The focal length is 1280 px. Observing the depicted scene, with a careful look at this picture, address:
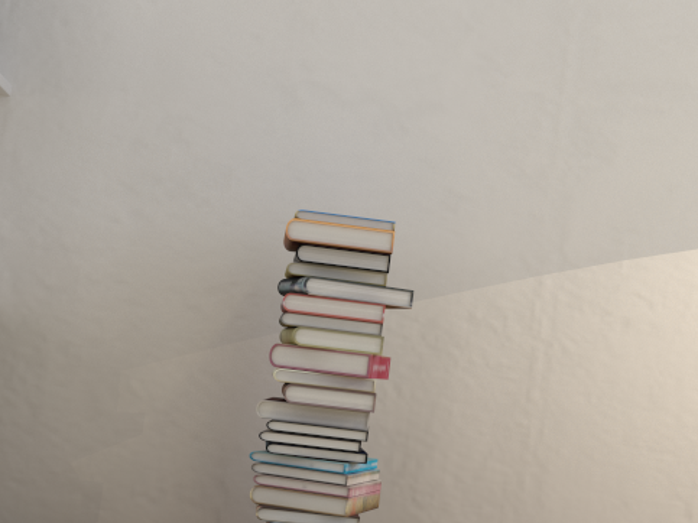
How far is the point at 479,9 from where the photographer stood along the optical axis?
288 centimetres

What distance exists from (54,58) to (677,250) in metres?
1.44

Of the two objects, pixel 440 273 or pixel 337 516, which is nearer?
pixel 337 516

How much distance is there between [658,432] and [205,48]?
1.31 metres

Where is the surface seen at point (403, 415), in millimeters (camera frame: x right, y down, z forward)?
(121, 336, 2799)

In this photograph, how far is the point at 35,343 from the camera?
276 cm

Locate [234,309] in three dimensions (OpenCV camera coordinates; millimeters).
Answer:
(-247, 105, 2792)

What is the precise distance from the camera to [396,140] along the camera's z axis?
9.33 ft

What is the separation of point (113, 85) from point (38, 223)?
339 millimetres

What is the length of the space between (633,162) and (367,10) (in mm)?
688

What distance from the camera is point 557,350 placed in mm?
2833

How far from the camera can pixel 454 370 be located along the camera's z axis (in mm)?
2814

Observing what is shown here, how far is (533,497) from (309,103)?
100 centimetres

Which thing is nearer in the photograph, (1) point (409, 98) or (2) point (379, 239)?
(2) point (379, 239)

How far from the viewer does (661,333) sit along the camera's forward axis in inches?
112

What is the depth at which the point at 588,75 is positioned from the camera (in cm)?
288

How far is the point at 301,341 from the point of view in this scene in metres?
2.35

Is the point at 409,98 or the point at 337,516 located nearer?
the point at 337,516

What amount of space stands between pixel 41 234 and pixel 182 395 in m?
0.46

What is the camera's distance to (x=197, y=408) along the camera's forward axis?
9.09 feet

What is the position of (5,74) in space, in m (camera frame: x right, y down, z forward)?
(-0.74, -0.40, 2.80)
